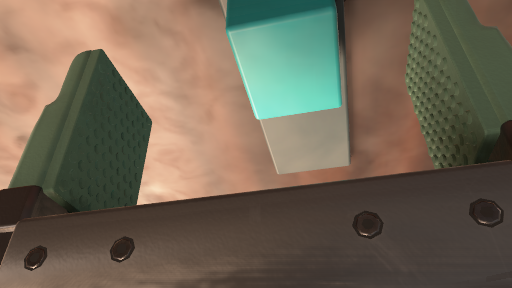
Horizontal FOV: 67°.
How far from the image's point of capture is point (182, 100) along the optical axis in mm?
213

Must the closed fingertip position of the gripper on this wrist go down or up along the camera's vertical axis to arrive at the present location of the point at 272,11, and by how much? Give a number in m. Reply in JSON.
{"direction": "up", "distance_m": 0.018}

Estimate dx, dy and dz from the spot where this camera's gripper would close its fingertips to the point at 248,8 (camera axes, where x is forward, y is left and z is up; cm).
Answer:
(0.5, 0.4, 2.1)

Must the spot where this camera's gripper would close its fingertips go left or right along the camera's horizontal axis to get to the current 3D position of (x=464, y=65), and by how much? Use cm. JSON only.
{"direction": "right", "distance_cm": 4.5}

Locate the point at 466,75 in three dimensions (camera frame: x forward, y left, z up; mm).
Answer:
(84, -46, 15)

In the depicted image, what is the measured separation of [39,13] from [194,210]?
0.475 ft

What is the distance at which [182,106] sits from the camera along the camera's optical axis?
0.22 metres

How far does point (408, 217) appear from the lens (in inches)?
2.41

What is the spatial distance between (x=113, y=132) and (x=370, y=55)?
0.13m

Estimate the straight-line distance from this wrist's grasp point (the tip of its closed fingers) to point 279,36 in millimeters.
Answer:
13

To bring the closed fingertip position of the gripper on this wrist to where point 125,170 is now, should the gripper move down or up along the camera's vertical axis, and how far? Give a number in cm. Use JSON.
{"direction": "down", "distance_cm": 3.5}

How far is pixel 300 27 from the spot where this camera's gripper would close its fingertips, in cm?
1.8

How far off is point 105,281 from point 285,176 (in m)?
0.22

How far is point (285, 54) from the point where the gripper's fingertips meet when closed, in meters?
0.01

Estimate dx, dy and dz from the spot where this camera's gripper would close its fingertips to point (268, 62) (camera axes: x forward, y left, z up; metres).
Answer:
(0.013, -0.003, 0.004)

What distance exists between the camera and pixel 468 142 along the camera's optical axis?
84mm

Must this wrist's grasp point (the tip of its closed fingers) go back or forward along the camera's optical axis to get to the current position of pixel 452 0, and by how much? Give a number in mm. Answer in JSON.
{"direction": "back", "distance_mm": 31}

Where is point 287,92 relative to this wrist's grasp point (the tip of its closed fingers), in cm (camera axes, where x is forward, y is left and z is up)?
(2.6, -1.1, -0.6)

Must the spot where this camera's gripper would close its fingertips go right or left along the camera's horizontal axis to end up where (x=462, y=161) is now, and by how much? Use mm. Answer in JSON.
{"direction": "right", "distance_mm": 45}

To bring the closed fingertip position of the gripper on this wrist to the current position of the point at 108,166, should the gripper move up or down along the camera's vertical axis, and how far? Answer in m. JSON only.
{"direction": "down", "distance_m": 0.033}
